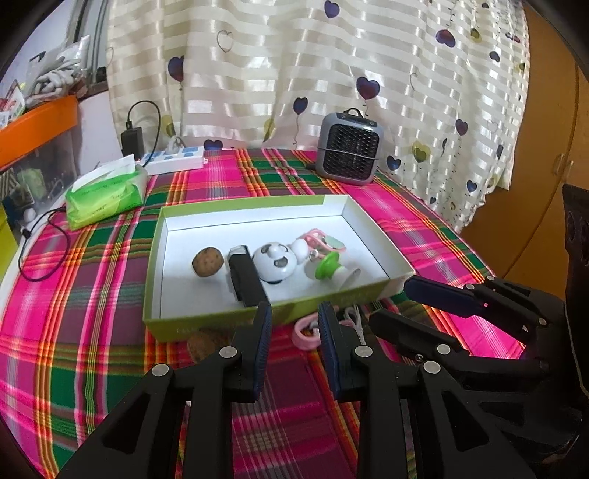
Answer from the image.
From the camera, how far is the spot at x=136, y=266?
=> 19.8 cm
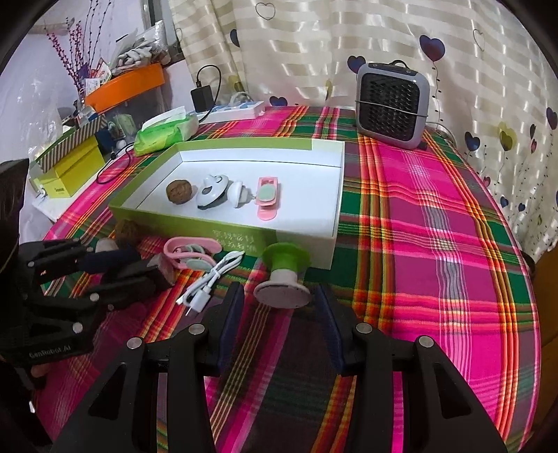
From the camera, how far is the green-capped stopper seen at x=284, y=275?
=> 12.4 cm
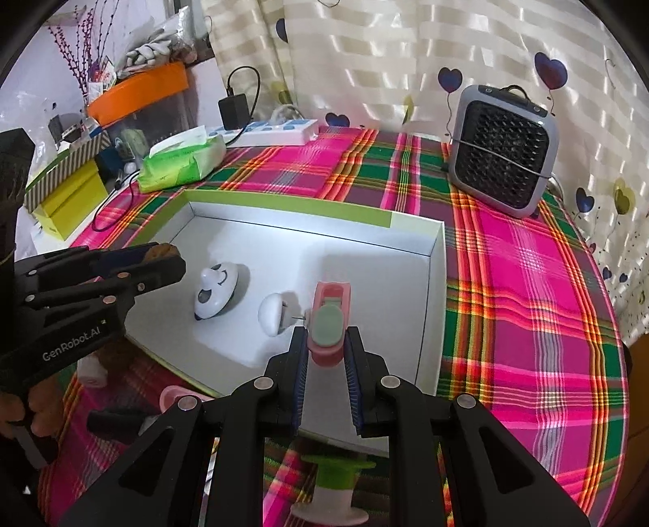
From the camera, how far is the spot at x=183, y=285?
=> 18.0 cm
